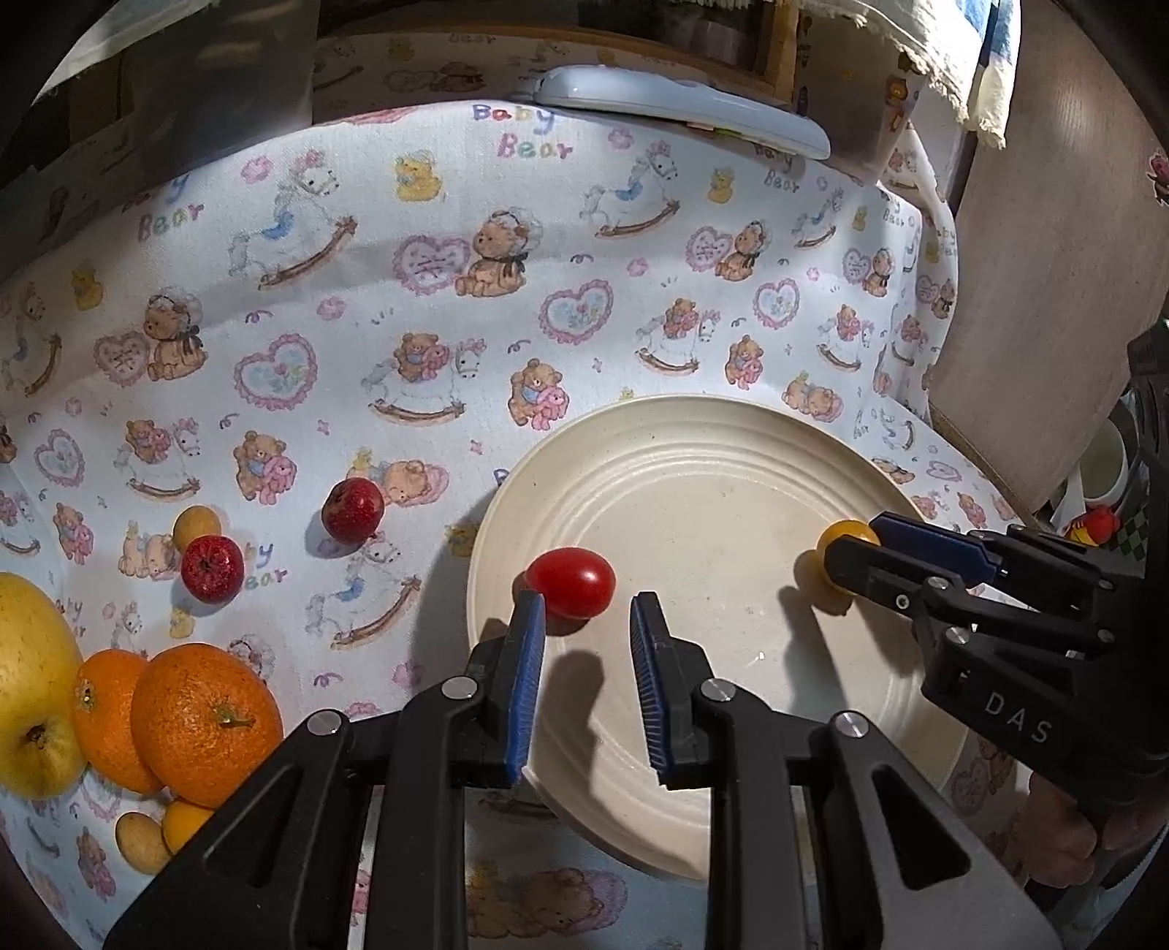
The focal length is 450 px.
how wide would u say the red cherry tomato near (570, 583) is
=> I'd say 2.9 cm.
Which of the red cherry tomato near (570, 583) and the cream plate near (731, 468) is at the greater distance from the camera?
=> That's the cream plate.
How far is the white remote control near (680, 110) from where the picture was taken?
=> Maybe 12.6 cm.
